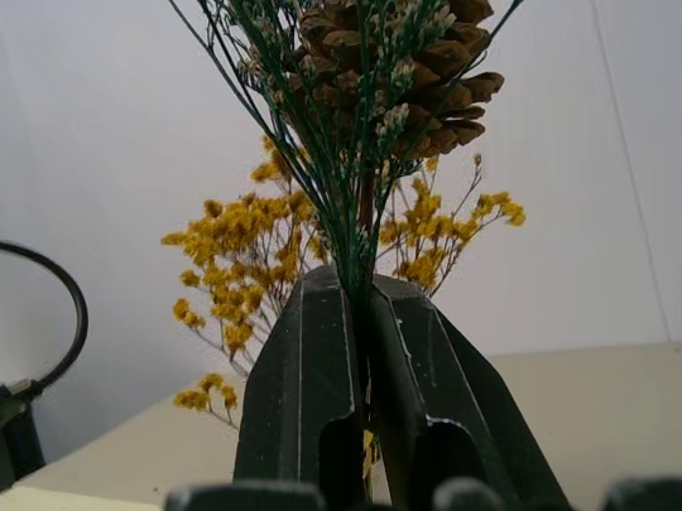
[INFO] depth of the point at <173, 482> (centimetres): 57.9
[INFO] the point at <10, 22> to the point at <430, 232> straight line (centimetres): 106.5
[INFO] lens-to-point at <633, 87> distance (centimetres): 58.7
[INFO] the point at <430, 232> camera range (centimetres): 31.4
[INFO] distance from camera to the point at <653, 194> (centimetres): 60.3
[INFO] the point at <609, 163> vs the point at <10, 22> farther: point at <10, 22>
